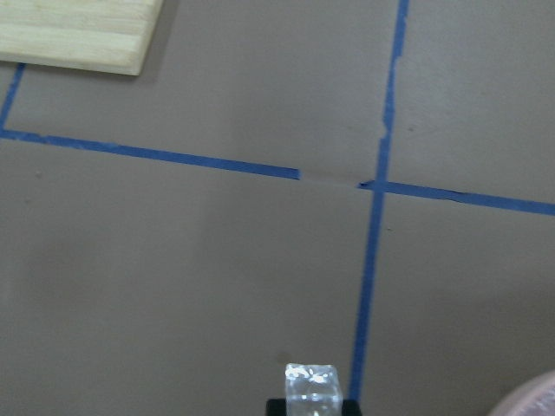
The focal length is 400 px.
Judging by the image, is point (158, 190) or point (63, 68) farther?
point (63, 68)

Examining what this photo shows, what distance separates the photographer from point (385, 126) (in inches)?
14.60

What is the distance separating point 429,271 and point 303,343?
0.12 m

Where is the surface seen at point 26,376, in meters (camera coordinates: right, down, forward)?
(-0.222, 0.149, 0.350)

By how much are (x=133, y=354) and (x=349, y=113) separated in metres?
0.29

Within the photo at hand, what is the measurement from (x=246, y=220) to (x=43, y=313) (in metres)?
0.20

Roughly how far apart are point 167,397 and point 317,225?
19.1 centimetres

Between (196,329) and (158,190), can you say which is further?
(158,190)

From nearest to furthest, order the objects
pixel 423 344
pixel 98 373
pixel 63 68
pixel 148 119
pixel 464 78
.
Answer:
pixel 423 344 → pixel 98 373 → pixel 464 78 → pixel 148 119 → pixel 63 68

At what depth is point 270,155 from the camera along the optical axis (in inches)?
14.86

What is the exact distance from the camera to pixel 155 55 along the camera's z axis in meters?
0.42

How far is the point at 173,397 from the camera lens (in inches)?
13.07

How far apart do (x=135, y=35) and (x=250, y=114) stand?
147mm

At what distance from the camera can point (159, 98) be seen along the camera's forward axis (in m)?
0.41

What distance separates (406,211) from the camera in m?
0.35

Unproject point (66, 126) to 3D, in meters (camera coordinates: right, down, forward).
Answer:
(-0.219, -0.083, 0.413)

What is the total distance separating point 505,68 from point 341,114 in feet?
0.52

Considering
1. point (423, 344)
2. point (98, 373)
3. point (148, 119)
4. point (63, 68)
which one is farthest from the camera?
point (63, 68)

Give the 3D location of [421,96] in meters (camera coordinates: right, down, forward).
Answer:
(0.134, -0.103, 0.374)

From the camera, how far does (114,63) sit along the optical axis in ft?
1.33

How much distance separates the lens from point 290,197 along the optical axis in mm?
365

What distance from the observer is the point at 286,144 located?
0.38 m

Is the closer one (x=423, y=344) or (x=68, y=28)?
(x=423, y=344)
